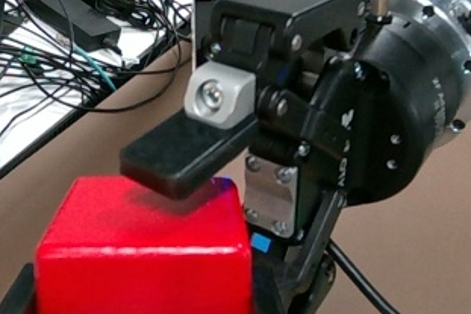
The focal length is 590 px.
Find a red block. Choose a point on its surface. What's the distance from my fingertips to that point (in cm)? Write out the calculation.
Where the fingertips would meet: pixel (146, 295), depth ≈ 16.4 cm
Red block: pixel (143, 272), depth ≈ 13.1 cm
Forward = object depth - fingertip depth = 13.1 - 16.4 = -3.3 cm
Right of the fingertips ≈ 0.1 cm
Down from the fingertips ≈ -1.8 cm
Straight-line distance = √(forward² + right² + down²) = √((-3.3)² + 0.1² + (-1.8)²) = 3.8 cm
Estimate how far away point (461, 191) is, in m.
1.05
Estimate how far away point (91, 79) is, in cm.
99.3
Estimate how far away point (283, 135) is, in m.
0.22
